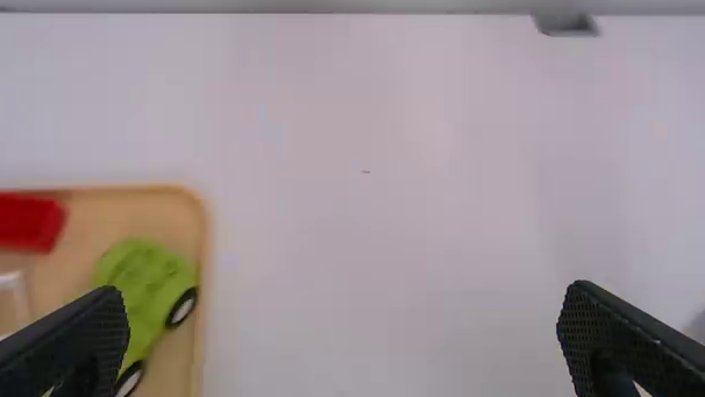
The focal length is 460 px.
### tcp to the red block at pixel (7,221) along the approach axis, how far
Answer in centimetres. No need to be exact.
17 cm in the pointing direction.

### To center the gripper on the red block at pixel (7,221), go left or right?
Looks like left.

